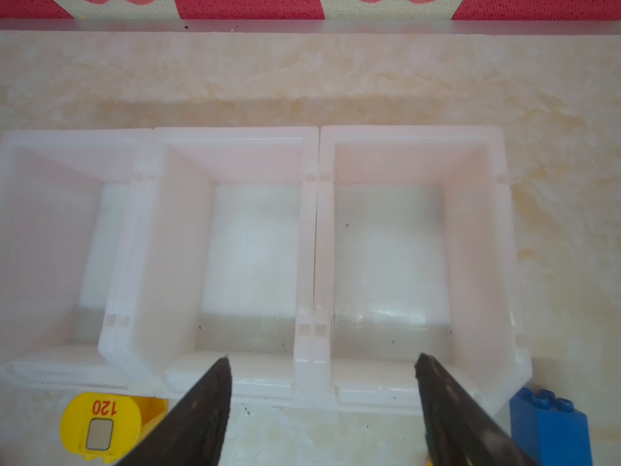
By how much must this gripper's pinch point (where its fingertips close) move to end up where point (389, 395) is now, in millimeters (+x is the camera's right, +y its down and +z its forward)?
(49, 55, 80)

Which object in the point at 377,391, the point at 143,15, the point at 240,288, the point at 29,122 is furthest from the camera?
the point at 143,15

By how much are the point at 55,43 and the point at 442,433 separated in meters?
0.507

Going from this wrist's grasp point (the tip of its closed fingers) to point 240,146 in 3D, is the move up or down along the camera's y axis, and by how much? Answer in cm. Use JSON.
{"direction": "up", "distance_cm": 10.5}

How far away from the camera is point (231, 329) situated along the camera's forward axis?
235mm

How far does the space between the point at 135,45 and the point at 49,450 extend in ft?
1.269

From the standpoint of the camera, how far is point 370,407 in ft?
0.602

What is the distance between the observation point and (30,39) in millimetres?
331

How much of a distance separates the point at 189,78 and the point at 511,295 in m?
0.351

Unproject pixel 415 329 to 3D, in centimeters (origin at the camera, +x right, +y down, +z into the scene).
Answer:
(8.9, 7.5, 21.8)

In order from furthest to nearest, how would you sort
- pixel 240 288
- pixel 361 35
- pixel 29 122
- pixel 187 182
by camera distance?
pixel 29 122
pixel 361 35
pixel 240 288
pixel 187 182

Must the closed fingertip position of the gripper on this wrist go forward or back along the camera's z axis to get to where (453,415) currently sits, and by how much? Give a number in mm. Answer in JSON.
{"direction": "back", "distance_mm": 27}

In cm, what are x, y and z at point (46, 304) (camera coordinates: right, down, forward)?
(-22.0, 5.6, 23.3)

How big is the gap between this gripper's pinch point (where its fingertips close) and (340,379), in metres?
0.097

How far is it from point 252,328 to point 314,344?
0.099m

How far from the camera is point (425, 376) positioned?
0.088 metres

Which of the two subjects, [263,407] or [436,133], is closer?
[436,133]

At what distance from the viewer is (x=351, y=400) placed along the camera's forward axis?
180 millimetres

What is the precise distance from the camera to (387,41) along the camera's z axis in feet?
0.895

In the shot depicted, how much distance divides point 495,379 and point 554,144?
0.706 feet

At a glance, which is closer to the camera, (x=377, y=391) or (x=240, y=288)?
(x=377, y=391)

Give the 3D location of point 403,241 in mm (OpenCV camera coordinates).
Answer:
(84, 7, 230)

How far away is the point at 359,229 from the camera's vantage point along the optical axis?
23.6 centimetres

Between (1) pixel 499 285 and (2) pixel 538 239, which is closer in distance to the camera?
(1) pixel 499 285

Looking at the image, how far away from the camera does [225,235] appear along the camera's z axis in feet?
0.822

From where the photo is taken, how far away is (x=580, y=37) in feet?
0.811

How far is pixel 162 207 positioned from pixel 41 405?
0.215m
